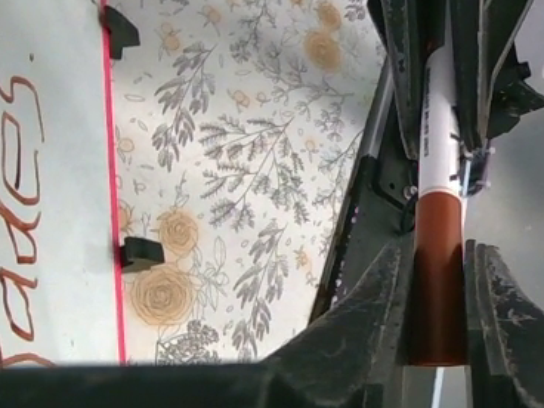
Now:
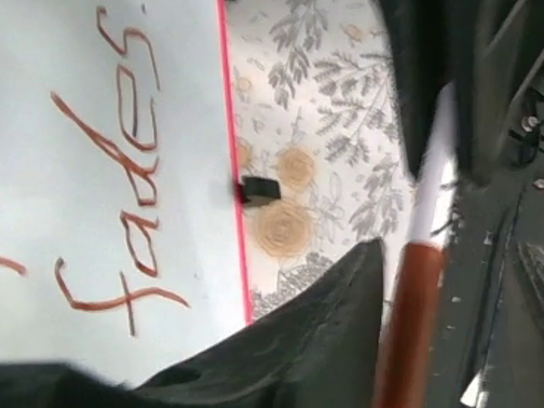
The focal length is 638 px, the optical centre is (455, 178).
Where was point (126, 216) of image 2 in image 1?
[3, 273]
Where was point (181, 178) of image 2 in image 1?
[61, 236]
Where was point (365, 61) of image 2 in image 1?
[252, 127]
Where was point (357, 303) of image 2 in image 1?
on the gripper
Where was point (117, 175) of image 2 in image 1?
out of view
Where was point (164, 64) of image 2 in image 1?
[49, 116]
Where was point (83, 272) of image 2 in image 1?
out of view
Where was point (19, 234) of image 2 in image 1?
out of view
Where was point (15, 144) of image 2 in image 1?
out of view
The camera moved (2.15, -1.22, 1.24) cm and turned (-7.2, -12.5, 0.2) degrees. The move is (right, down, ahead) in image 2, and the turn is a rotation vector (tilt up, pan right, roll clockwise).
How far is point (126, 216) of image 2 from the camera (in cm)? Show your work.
Same point in image 1: (3, 273)
Lens distortion: too large to triangulate
Depth: about 27.1 cm
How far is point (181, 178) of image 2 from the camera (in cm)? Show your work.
Same point in image 1: (61, 236)
Lens distortion: small
Without the rotation = (61, 236) rotated by (7.2, 12.5, -0.2) degrees = (234, 155)
Disparity in x = 234 - 181 = 53 px
Pixels from centre = 234 - 455 = -221 px
Depth = (focal length * move right - pixels from centre * move ahead) / disparity = (638 * 2.15 - (-221) * 1.24) / 53 = (1371.7 - (-274.04)) / 53 = 1645.74 / 53 = 31.1 cm
